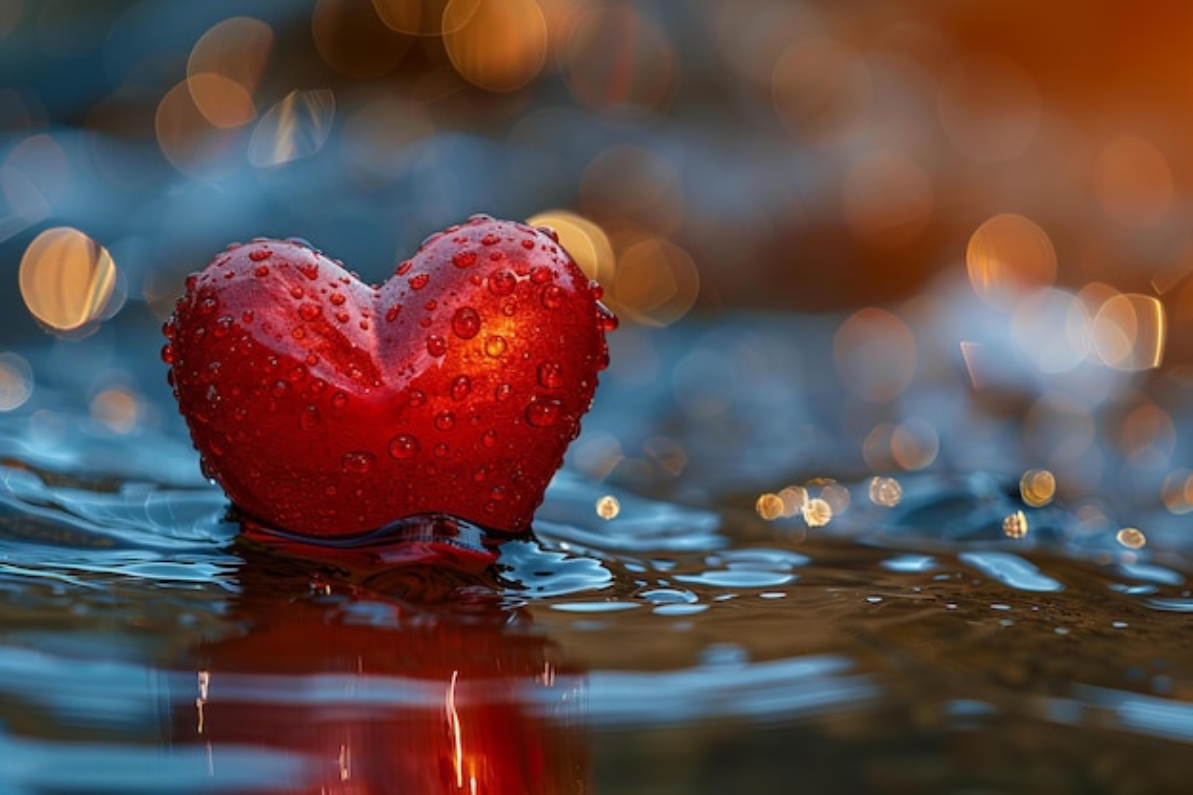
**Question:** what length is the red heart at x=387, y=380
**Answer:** 4.0 cm

